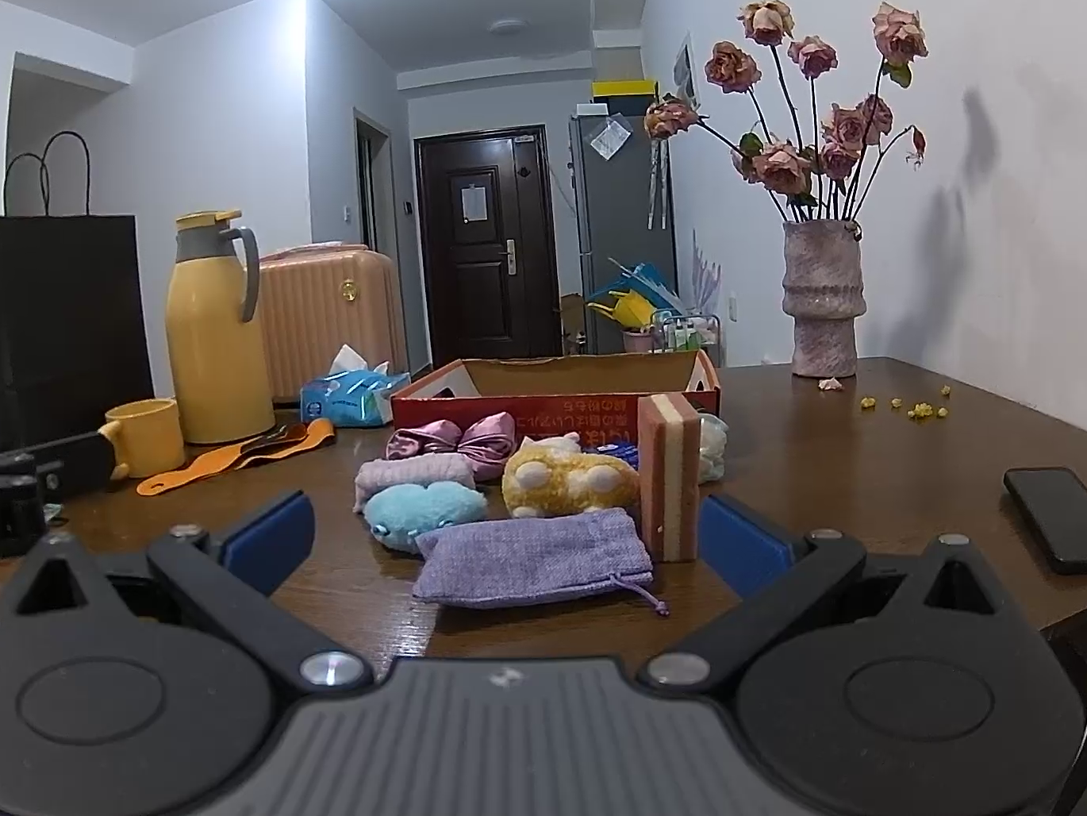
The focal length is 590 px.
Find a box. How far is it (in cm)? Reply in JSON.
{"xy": [606, 402], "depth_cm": 54.4}
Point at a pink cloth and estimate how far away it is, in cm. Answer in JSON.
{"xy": [487, 444], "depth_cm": 53.2}
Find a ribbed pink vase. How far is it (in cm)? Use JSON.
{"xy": [822, 252], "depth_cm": 76.1}
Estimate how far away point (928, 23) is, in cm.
61.4
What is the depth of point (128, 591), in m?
0.072
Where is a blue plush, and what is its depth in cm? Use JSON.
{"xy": [398, 513], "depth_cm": 39.9}
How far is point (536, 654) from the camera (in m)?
0.278
